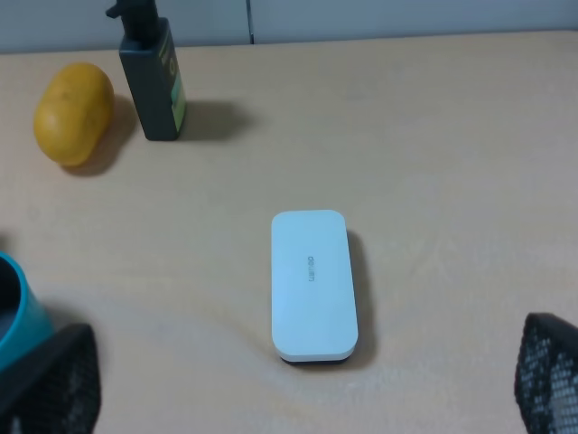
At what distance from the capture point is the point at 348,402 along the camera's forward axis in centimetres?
38.2

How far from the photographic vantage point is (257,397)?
38.6 centimetres

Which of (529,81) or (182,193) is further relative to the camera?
(529,81)

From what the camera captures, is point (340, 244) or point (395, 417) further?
point (340, 244)

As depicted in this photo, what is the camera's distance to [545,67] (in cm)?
61.5

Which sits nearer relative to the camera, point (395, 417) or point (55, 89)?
point (395, 417)

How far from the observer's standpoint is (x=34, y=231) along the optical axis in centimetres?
48.9

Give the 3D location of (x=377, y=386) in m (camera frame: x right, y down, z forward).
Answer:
(0.061, 0.119, 0.389)

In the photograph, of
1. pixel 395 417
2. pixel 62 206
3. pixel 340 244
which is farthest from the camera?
pixel 62 206

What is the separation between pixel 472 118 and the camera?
1.857 ft

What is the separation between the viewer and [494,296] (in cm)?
43.3

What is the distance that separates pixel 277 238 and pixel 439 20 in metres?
0.369

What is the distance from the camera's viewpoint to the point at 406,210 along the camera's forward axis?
492 mm

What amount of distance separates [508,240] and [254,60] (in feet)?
1.146

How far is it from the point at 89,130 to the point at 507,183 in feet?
1.282

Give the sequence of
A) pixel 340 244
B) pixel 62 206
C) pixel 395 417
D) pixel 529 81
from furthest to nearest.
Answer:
1. pixel 529 81
2. pixel 62 206
3. pixel 340 244
4. pixel 395 417

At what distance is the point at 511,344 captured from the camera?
1.335ft

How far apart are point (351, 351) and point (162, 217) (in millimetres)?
212

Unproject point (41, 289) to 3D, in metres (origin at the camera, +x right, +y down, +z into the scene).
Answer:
(-0.201, 0.058, 0.449)

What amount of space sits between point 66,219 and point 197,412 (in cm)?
22.2

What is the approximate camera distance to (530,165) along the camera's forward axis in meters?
0.521

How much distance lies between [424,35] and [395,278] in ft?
1.150

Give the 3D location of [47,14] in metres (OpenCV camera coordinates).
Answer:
(-0.277, -0.231, 0.632)
